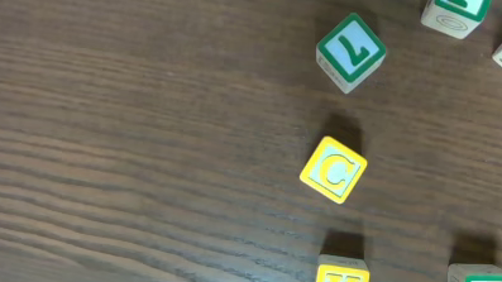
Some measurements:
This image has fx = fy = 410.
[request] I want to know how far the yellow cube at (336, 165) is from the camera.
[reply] 23.6 cm
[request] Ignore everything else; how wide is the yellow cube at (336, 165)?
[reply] 3.0 cm
